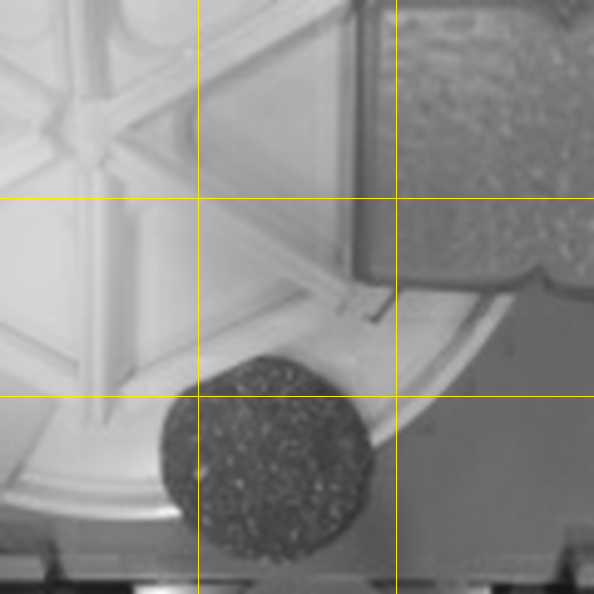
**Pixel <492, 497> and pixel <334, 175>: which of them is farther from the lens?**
pixel <492, 497>

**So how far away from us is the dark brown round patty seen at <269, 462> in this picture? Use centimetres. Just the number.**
26

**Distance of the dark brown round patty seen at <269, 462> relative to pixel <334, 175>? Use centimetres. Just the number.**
10

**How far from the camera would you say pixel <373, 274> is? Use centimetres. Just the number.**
22

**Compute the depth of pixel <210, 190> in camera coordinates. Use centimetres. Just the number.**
22

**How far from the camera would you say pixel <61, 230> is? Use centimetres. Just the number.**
23

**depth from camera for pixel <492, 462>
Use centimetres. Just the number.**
37

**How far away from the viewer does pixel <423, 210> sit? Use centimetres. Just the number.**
21

